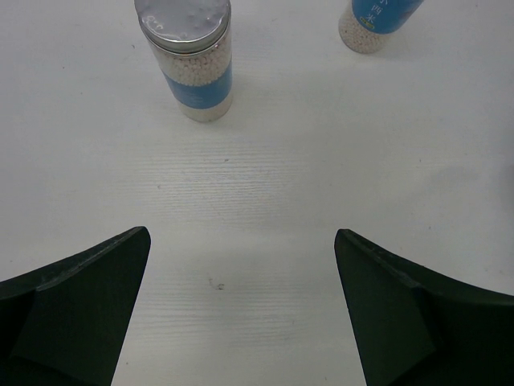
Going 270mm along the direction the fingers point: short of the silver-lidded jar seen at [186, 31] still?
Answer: no
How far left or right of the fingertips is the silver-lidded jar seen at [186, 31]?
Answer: The side-to-side move that centers the gripper on the silver-lidded jar seen at [186, 31] is 0.03m left.
